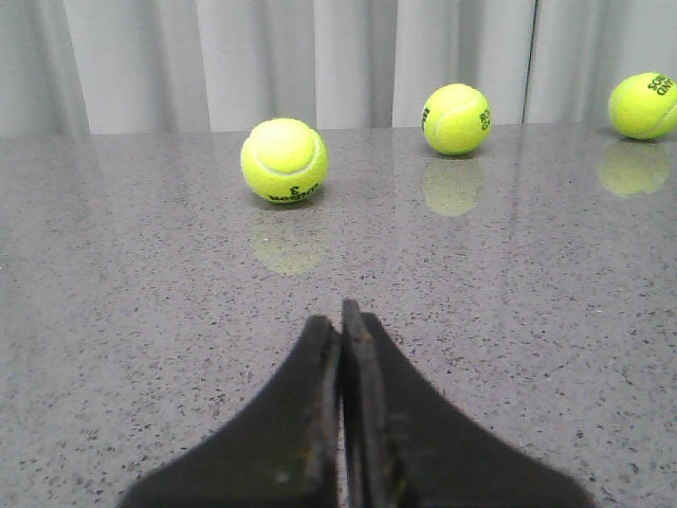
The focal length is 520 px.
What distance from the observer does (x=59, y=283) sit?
331 millimetres

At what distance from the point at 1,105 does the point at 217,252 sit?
50.8cm

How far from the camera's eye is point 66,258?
36.3cm

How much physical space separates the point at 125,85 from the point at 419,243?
0.483 meters

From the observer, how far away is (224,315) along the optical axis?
286 millimetres

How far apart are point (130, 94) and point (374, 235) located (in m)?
0.448

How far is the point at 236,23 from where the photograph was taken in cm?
61.4

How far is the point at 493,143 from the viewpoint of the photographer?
0.574 meters

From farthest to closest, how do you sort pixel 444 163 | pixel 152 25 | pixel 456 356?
pixel 152 25, pixel 444 163, pixel 456 356

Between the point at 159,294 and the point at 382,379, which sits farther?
the point at 159,294

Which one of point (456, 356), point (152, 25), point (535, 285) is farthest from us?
point (152, 25)

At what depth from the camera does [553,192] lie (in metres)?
0.429

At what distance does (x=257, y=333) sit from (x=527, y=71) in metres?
0.505

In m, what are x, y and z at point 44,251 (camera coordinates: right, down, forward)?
(-0.212, 0.015, 0.376)

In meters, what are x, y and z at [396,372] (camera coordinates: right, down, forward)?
(0.010, 0.025, 0.090)

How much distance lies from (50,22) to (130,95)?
0.411 feet

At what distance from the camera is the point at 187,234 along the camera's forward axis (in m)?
0.389

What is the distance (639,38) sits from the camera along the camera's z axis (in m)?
0.608

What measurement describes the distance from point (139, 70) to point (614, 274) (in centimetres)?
58.3

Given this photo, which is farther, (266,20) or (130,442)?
(266,20)

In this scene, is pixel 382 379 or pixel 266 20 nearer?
pixel 382 379

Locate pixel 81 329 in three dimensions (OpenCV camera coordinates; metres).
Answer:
(-0.139, 0.053, 0.282)

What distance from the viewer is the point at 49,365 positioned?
0.836 ft
